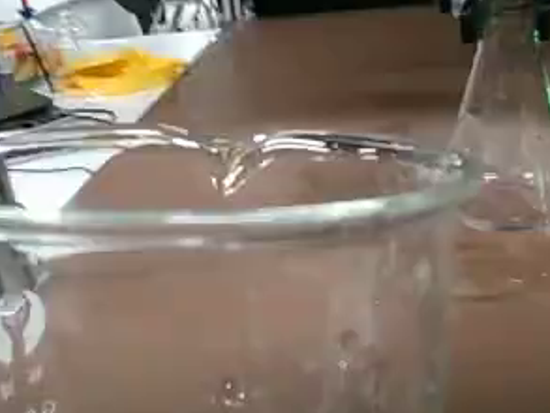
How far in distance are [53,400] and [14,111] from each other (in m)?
0.95

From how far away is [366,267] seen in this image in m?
0.14

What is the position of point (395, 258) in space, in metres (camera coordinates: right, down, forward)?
(0.022, 0.010, 0.138)

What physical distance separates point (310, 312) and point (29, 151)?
0.10 metres

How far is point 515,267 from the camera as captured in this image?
542 mm

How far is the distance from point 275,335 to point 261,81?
1.01 metres

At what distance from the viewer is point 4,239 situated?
0.11 m

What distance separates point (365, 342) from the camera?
0.14 metres

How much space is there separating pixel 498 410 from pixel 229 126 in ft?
1.94

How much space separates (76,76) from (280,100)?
41.9 centimetres

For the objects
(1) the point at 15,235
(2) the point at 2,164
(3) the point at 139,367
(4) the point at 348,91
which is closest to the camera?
(1) the point at 15,235

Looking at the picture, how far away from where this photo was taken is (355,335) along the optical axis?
5.55 inches

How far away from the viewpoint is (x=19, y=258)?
11.4 centimetres

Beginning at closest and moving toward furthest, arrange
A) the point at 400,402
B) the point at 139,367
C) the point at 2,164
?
the point at 139,367
the point at 400,402
the point at 2,164

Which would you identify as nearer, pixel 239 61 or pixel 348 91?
pixel 348 91

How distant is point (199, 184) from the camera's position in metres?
0.20

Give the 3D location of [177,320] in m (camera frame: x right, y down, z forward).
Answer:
(-0.017, 0.020, 0.127)

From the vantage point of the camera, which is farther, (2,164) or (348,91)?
(348,91)

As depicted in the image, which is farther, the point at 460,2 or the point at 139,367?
the point at 460,2

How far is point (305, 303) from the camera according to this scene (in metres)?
0.13

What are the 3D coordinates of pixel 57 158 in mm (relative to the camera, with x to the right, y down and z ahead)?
(-59, -13, 193)

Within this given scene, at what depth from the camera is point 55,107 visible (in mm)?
1073

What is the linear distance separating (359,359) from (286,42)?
4.189ft
